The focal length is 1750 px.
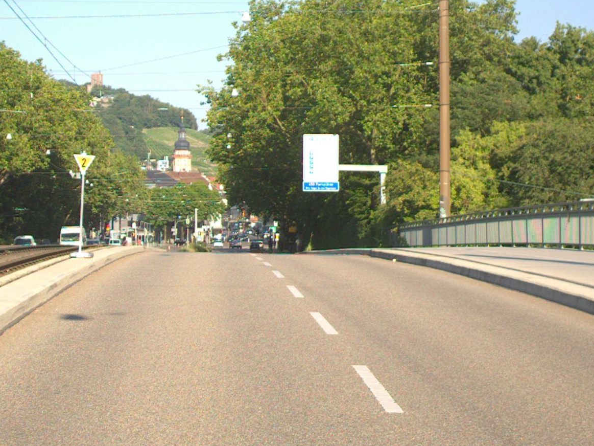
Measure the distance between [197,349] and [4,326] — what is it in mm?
2008

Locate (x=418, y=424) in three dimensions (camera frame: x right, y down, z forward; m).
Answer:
(0.75, 1.24, 10.89)

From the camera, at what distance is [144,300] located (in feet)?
69.8

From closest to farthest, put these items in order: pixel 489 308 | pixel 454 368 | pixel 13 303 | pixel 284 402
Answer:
pixel 284 402 < pixel 454 368 < pixel 13 303 < pixel 489 308

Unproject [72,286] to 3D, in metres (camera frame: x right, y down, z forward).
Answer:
(-3.03, 0.85, 23.56)

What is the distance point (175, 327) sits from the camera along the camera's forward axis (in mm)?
17525

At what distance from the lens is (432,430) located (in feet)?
35.1

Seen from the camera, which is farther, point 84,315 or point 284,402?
point 84,315

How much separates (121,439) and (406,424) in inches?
74.0

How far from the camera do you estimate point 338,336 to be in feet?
54.9

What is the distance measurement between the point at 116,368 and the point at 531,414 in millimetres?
3770

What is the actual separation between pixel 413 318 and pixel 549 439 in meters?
8.89

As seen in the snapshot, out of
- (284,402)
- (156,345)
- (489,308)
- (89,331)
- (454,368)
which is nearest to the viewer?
(284,402)

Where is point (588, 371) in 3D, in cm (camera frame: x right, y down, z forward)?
(234, 118, 1419)

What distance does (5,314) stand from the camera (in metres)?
16.8

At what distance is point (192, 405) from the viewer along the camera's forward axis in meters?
11.7

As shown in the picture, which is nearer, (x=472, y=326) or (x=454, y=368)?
(x=454, y=368)

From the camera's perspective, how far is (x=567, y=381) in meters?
13.4

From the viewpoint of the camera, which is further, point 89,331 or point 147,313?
point 147,313

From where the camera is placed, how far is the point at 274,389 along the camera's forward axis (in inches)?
493

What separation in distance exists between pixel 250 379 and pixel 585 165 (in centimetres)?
6544

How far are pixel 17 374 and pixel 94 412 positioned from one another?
220cm

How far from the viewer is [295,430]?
10575mm
